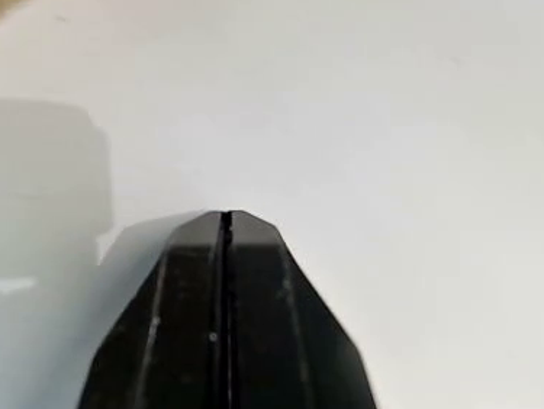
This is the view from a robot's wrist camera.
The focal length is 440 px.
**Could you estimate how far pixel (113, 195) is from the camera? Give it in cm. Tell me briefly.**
Somewhere near 9.4 cm.

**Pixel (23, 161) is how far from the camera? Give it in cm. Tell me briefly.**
I'd say 9.0 cm.

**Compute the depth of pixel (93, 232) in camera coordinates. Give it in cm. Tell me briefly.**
About 9.1 cm from the camera.

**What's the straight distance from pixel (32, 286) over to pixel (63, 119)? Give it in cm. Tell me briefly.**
That's roughly 3.7 cm.

